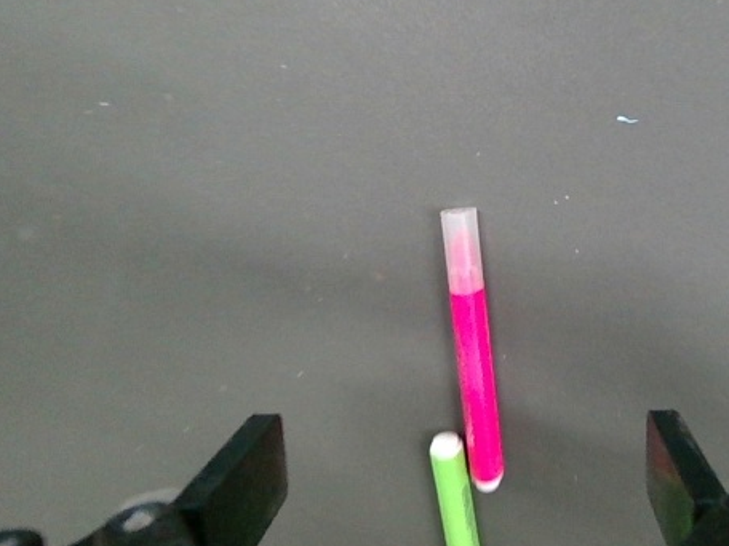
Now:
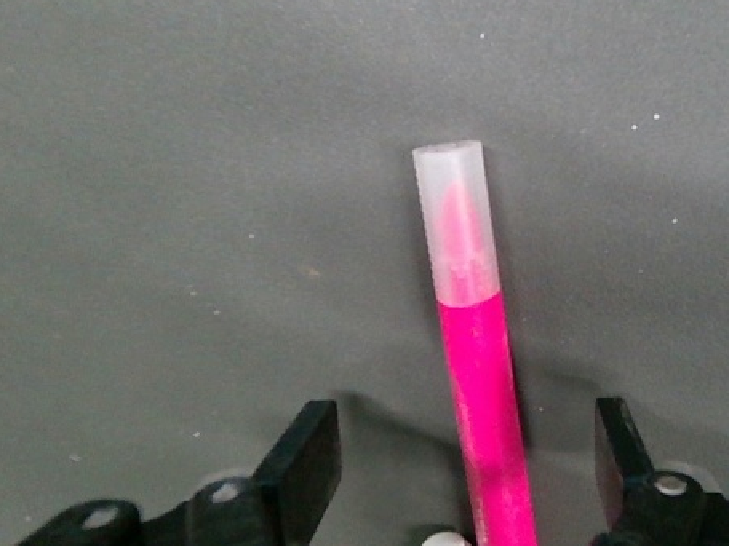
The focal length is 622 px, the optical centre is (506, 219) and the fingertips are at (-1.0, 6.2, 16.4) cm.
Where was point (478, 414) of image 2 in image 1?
[470, 356]
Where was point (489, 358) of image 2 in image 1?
[477, 325]
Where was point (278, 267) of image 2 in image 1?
[359, 273]
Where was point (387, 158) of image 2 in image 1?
[425, 215]
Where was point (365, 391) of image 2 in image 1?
[402, 346]
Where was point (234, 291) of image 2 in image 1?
[332, 287]
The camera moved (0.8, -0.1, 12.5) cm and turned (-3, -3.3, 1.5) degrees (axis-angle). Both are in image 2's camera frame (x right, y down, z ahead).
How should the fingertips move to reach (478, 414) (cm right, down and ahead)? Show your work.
Match in image 1: (470, 356)
Lens distortion: small
Without the rotation = (470, 356) rotated by (3, 3.3, -1.5) degrees = (509, 322)
Shift in y = 322 - 414 = -92 px
Pixels from centre = 322 - 219 = 103 px
Depth = (focal length · move down - pixels from centre · move ahead) / shift = (622 · (-0.1) - 103 · 12.5) / (-92) = (-62.2 - 1287.5) / (-92) = -1349.7 / (-92) = 14.7 cm
Right of the camera = (x - centre x) · depth / focal length = (478 - 506) · 14.7 / 622 = -0.7 cm
Down from the camera = (y - centre y) · depth / focal length = (414 - 219) · 14.7 / 622 = 4.6 cm
From the fingertips = (right, down, depth) - fingertips = (-0.7, 4.6, 14.7) - (-1.0, 6.2, 16.4) = (0.3, -1.6, -1.7) cm
Between the fingers? maybe
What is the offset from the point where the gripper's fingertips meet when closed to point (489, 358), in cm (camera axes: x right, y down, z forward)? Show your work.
Match in image 1: (477, 325)
Lens distortion: small
Without the rotation = (477, 325) rotated by (3, 3.3, -1.5) degrees = (515, 292)
Shift in y = 292 - 358 = -66 px
Pixels from centre = 292 - 219 = 73 px
Depth = (focal length · move down - pixels from centre · move ahead) / shift = (622 · (-0.1) - 73 · 12.5) / (-66) = (-62.2 - 912.5) / (-66) = -974.7 / (-66) = 14.8 cm
Right of the camera = (x - centre x) · depth / focal length = (489 - 506) · 14.8 / 622 = -0.4 cm
Down from the camera = (y - centre y) · depth / focal length = (358 - 219) · 14.8 / 622 = 3.3 cm
From the fingertips = (right, down, depth) - fingertips = (-0.4, 3.3, 14.8) - (-1.0, 6.2, 16.4) = (0.6, -2.9, -1.6) cm
Between the fingers? no
